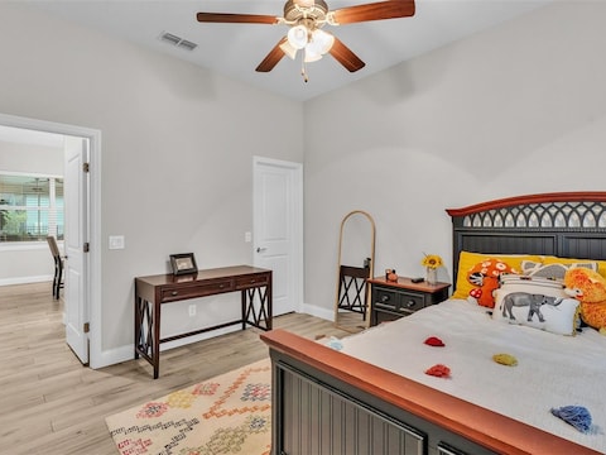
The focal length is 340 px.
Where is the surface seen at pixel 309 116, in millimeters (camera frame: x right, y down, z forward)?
(103, -1545, 4772)

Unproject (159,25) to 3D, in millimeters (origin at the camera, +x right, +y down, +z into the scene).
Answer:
(-1258, -1774, 3038)

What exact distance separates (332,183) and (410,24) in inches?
78.8

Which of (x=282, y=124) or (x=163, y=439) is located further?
(x=282, y=124)

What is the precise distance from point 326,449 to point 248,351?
2.29 metres

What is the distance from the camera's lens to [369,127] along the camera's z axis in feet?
13.1

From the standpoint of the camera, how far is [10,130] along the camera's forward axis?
241 inches

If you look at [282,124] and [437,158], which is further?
[282,124]

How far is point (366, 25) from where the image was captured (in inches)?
118

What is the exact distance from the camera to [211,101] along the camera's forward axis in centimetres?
391

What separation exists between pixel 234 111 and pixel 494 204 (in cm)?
300

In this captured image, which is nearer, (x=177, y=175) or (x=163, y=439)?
(x=163, y=439)

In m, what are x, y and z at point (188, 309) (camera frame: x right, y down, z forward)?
(-1.24, 0.89, 3.75)

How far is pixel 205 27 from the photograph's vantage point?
3040 millimetres

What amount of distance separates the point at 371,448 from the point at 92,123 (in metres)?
3.33

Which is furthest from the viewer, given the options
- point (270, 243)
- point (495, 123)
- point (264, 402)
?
point (270, 243)

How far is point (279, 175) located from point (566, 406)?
3985 mm

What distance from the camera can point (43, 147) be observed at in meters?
7.40

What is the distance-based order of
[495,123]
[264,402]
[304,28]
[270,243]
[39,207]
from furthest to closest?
[39,207]
[270,243]
[495,123]
[264,402]
[304,28]

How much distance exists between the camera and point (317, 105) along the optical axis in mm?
4653

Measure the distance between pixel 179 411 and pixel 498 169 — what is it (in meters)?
3.18

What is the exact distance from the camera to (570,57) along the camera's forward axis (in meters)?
2.58

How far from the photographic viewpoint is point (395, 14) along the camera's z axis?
2007 millimetres
